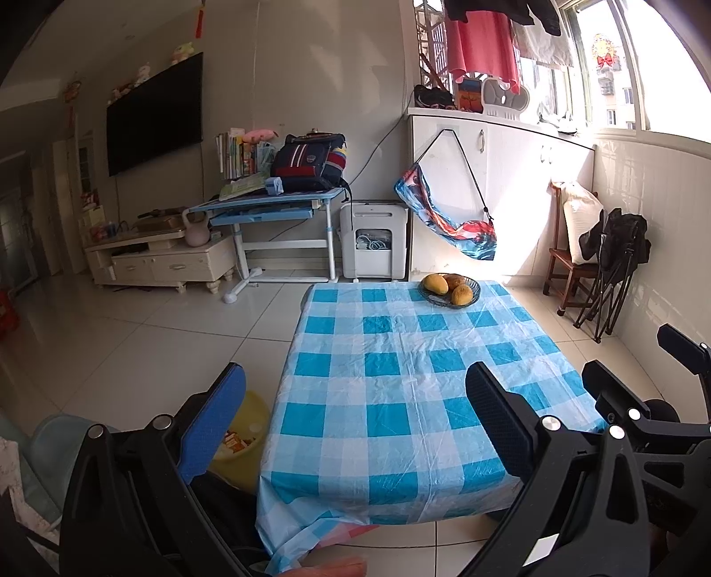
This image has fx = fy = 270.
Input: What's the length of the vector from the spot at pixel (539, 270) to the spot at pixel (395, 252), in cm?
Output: Approximately 94.1 cm
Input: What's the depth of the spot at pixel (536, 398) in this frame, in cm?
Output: Approximately 31.9 cm
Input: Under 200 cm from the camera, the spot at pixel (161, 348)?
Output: Yes
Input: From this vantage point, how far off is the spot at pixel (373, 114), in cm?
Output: Approximately 136.9 cm
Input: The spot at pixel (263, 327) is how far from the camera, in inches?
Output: Approximately 49.8 in
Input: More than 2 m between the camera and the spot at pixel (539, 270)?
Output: No
